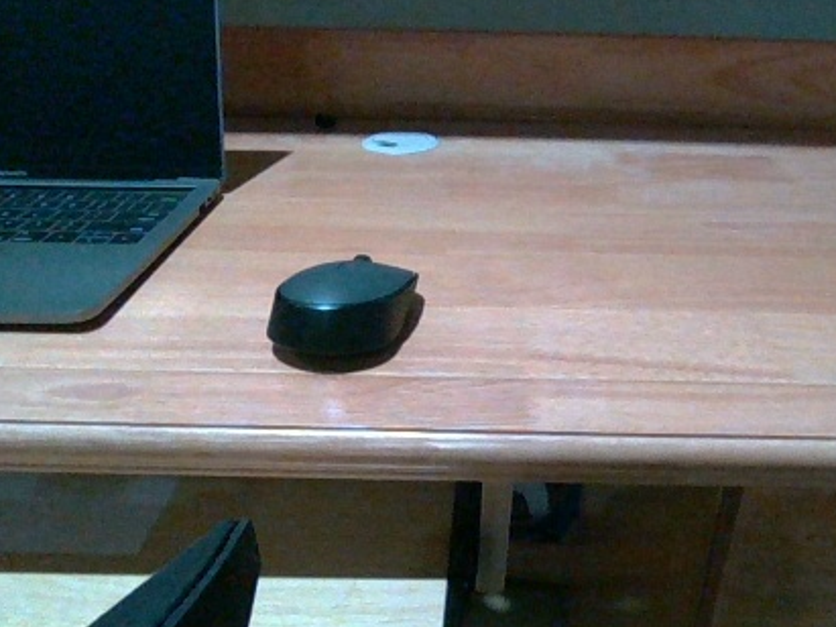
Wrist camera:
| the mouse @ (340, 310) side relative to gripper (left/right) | Left |
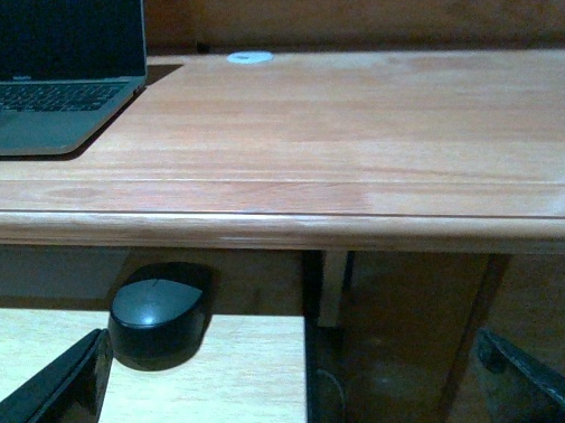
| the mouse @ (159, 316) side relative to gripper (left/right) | Left |
